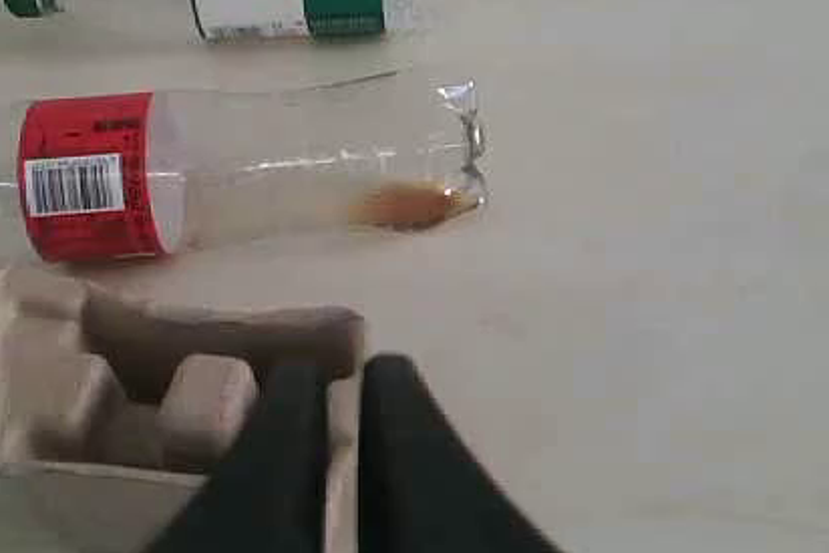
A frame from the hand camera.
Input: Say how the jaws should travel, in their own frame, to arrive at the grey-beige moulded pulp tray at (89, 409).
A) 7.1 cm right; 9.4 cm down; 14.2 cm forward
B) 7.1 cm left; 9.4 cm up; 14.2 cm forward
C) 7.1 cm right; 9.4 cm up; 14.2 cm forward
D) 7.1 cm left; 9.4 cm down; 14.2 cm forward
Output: D
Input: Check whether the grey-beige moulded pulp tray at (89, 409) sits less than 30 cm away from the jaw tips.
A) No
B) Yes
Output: B
